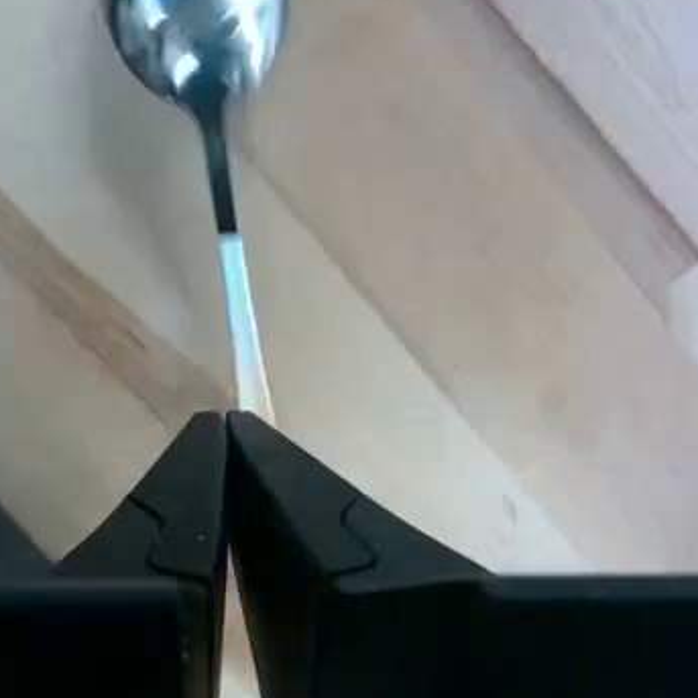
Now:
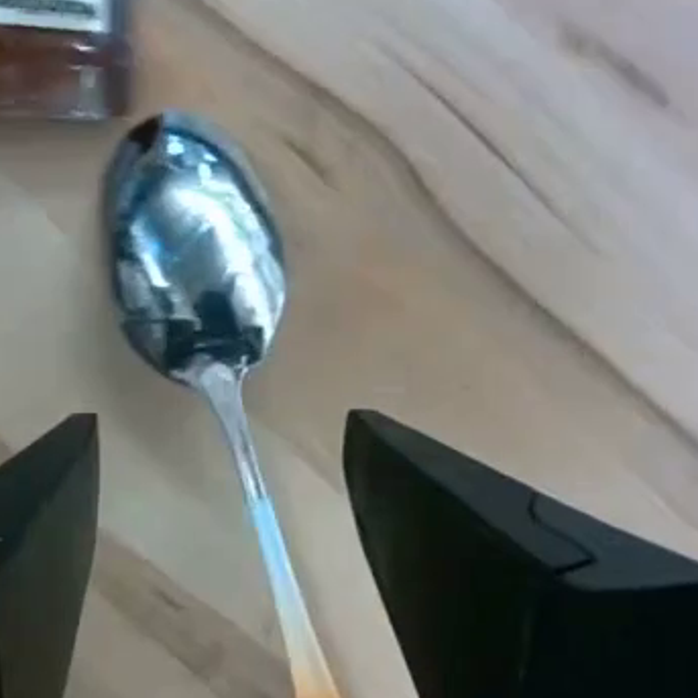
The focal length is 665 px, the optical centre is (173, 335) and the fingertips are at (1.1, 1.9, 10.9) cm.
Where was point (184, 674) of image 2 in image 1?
[145, 414]
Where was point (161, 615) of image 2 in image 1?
[127, 354]
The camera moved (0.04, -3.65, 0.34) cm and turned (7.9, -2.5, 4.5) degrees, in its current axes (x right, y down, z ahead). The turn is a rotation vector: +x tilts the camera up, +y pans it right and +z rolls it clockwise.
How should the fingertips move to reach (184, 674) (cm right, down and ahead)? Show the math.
Same point in image 1: (145, 414)
Lens distortion: small
Without the rotation = (145, 414) rotated by (-7.9, 2.5, -4.5) degrees = (184, 510)
Parallax in y = 510 - 674 = -164 px
Pixels from centre = 510 - 335 = 175 px
Depth = (focal length × move down - pixels from centre × move ahead) / parallax = (665 × (-3.65) - 175 × 0.34) / (-164) = (-2427.25 - 59.5) / (-164) = -2486.75 / (-164) = 15.2 cm
Right of the camera = (x - centre x) × depth / focal length = (184 - 173) × 15.2 / 665 = 0.3 cm
Down from the camera = (y - centre y) × depth / focal length = (674 - 335) × 15.2 / 665 = 7.7 cm
Offset = (right, down, depth) - fingertips = (0.3, 7.7, 15.2) - (1.1, 1.9, 10.9) = (-0.8, 5.8, 4.3) cm
Would the fingertips close on that exact spot? no
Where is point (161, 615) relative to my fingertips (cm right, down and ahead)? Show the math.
Same point in image 1: (127, 354)
Lens distortion: small
Without the rotation = (127, 354) rotated by (-7.9, 2.5, -4.5) degrees = (161, 449)
Parallax in y = 449 - 615 = -166 px
Pixels from centre = 449 - 335 = 114 px
Depth = (focal length × move down - pixels from centre × move ahead) / parallax = (665 × (-3.65) - 114 × 0.34) / (-166) = (-2427.25 - 38.76) / (-166) = -2466.01 / (-166) = 14.9 cm
Right of the camera = (x - centre x) × depth / focal length = (161 - 173) × 14.9 / 665 = -0.3 cm
Down from the camera = (y - centre y) × depth / focal length = (615 - 335) × 14.9 / 665 = 6.3 cm
Offset = (right, down, depth) - fingertips = (-0.3, 6.3, 14.9) - (1.1, 1.9, 10.9) = (-1.4, 4.4, 4.0) cm
Would the fingertips close on that exact spot? no
